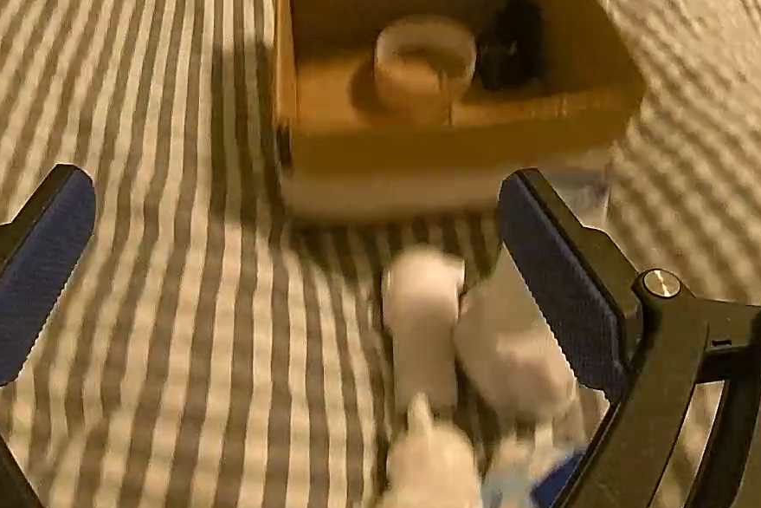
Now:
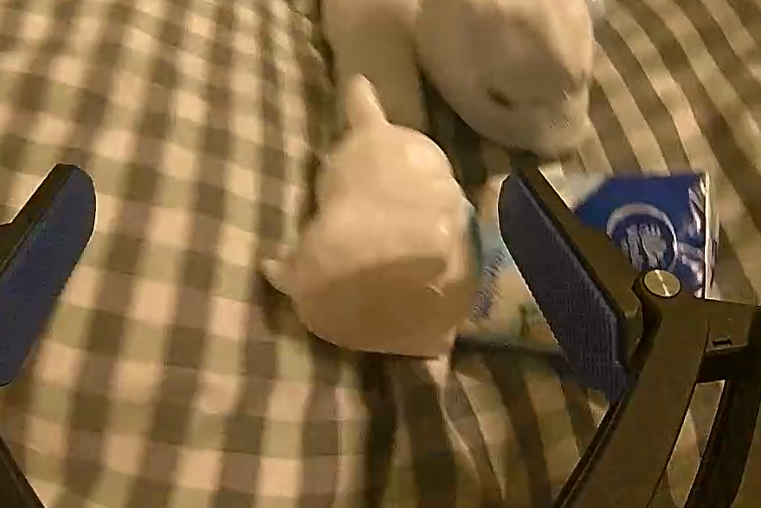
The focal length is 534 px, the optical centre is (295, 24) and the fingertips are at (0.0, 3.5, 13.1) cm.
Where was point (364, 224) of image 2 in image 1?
[421, 500]
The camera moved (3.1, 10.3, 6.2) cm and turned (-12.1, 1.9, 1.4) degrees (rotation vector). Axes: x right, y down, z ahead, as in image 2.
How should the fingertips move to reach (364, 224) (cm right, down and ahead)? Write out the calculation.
Same point in image 1: (421, 500)
Lens distortion: too large to triangulate
Depth by eye ≈ 11.0 cm
Right of the camera ≈ 1.5 cm
Down from the camera ≈ 4.3 cm
From the fingertips = (right, down, depth) - fingertips = (1.5, 4.3, 11.0) - (0.0, 3.5, 13.1) = (1.5, 0.8, -2.1) cm
Between the fingers? yes
